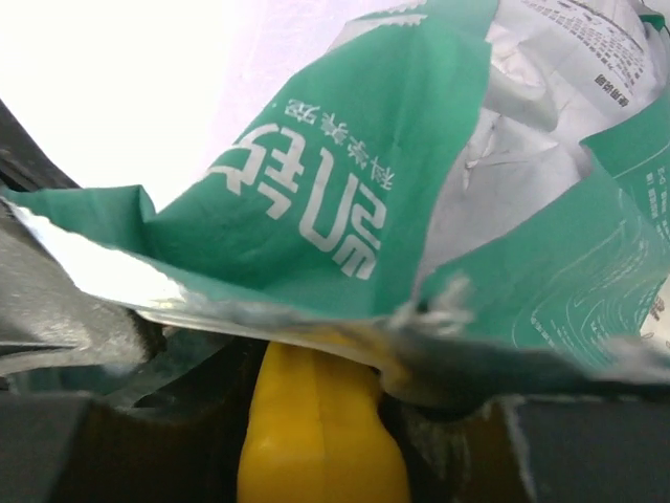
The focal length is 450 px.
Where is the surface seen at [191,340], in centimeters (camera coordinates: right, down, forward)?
(-3.0, 1.9, 9.3)

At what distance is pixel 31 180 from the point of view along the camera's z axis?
8.5cm

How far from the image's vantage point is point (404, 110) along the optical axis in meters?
0.104

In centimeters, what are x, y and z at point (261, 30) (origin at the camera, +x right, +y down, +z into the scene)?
(-8.4, -24.8, 50.8)

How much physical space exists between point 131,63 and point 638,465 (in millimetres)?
583

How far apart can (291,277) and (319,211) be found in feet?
0.045

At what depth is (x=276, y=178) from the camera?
85 millimetres

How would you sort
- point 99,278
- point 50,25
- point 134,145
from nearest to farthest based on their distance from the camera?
point 99,278 → point 50,25 → point 134,145

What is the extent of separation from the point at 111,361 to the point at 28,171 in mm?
41

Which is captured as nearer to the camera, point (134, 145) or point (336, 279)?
point (336, 279)

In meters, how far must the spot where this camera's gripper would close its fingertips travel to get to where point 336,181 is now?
0.069

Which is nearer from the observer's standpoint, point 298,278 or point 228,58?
point 298,278

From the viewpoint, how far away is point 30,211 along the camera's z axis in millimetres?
69

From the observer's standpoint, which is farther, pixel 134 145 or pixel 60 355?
pixel 134 145

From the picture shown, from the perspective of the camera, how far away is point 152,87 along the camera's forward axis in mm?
524

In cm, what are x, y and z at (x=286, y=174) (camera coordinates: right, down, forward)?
(-0.9, -1.4, 8.5)

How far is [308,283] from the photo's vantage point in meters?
0.087

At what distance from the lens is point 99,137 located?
55.0 centimetres

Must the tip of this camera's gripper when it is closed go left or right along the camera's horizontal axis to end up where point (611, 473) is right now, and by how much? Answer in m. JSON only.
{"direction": "right", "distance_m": 0.026}

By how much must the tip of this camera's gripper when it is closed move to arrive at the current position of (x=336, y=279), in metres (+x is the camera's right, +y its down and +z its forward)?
(0.007, -0.015, -0.060)

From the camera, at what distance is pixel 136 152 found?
56.8cm

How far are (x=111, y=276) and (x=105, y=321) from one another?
0.012 meters

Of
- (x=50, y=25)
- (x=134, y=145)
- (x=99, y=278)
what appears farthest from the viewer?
(x=134, y=145)

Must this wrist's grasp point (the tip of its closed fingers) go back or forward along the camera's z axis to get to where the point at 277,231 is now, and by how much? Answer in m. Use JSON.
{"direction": "back", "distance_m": 0.065}

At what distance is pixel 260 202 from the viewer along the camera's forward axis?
0.083 m

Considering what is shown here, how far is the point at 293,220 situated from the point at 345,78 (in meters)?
0.035

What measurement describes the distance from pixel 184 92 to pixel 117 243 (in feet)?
1.712
